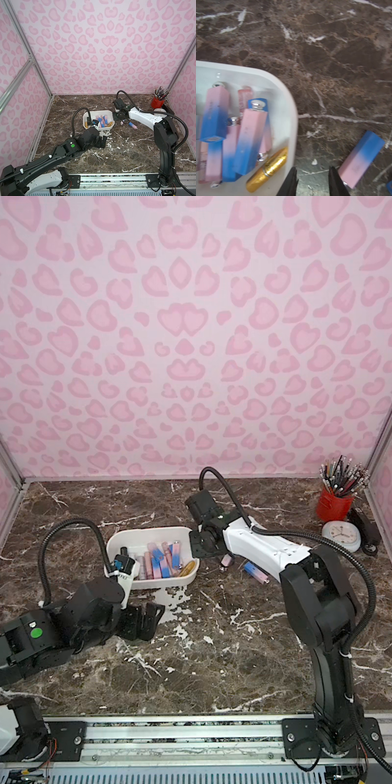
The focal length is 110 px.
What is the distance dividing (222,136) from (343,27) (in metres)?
0.224

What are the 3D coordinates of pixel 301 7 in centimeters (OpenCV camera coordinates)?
(1.5, -13.9, 18.9)

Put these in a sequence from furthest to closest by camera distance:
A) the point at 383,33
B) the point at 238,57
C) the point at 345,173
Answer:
the point at 238,57, the point at 383,33, the point at 345,173

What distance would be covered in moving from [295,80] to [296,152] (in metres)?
0.102

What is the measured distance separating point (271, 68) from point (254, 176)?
0.481 ft

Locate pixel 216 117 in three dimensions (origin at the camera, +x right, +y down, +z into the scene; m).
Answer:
(-0.095, 0.023, 0.161)

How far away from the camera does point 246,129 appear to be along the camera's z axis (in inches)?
5.69

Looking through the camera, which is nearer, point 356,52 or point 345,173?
point 345,173

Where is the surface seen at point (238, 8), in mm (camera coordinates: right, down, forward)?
(-94, -144, 215)

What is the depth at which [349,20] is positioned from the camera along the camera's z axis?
16.8 cm

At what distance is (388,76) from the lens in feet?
0.483

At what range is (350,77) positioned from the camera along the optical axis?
0.160m

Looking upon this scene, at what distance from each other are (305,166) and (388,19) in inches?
9.57

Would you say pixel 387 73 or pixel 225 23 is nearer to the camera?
pixel 387 73

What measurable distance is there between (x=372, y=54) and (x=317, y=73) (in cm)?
8.7

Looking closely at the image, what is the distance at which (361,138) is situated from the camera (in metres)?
0.145

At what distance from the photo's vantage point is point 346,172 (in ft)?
0.435

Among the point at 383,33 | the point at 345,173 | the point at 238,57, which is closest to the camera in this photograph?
the point at 345,173

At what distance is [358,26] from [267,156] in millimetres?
230

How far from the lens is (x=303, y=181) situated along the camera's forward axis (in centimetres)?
16.3

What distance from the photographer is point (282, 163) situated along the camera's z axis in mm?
156

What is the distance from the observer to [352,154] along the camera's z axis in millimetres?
140

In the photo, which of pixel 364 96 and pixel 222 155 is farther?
pixel 222 155
